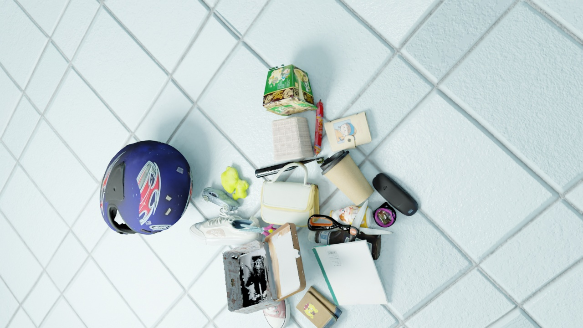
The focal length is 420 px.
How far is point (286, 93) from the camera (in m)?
1.056
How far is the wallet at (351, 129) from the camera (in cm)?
110.0
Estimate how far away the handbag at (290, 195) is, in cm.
116.1
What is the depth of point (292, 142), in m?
1.087
